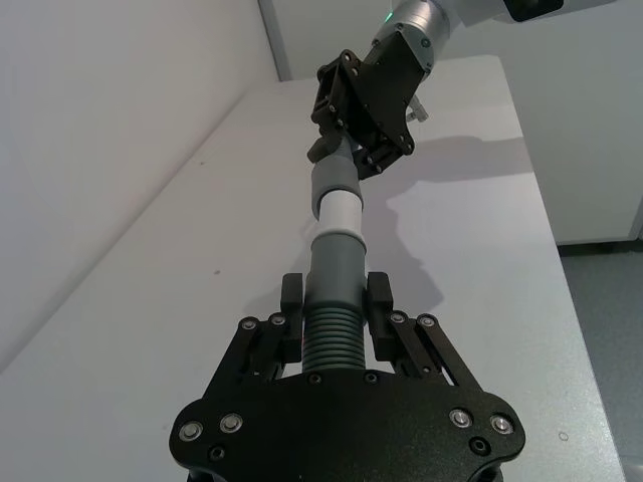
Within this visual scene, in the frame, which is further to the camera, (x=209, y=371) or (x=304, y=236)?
(x=304, y=236)

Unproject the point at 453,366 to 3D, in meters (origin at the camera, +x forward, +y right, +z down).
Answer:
(0.142, 0.048, 0.044)

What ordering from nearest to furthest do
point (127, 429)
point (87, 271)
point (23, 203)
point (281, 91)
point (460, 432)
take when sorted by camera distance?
point (460, 432) → point (127, 429) → point (23, 203) → point (87, 271) → point (281, 91)

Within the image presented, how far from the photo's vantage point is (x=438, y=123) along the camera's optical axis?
574 millimetres

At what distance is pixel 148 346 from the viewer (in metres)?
0.332

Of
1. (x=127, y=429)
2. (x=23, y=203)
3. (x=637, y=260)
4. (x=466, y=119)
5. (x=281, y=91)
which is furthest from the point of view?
(x=637, y=260)

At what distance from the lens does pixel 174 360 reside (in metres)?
0.317

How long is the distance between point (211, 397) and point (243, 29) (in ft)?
2.801

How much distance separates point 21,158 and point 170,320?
202 millimetres

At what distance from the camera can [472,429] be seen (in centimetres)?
10.7

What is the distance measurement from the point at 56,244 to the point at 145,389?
20.0 centimetres

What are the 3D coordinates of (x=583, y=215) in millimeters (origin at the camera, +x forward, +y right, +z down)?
(1118, 750, -78)

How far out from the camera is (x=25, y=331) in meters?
0.363

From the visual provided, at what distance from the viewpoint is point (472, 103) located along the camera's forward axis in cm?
60.7

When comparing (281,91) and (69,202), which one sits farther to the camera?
(281,91)

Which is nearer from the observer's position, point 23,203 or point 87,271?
point 23,203

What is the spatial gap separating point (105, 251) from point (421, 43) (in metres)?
0.405

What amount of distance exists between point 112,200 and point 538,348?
467 mm

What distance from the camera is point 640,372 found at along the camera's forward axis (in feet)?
2.981

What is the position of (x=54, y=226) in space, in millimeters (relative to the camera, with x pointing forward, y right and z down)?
(395, -268, -16)

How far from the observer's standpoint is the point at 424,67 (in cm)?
33.7

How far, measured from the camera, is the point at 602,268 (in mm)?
1169

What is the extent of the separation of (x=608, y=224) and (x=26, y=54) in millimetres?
1342
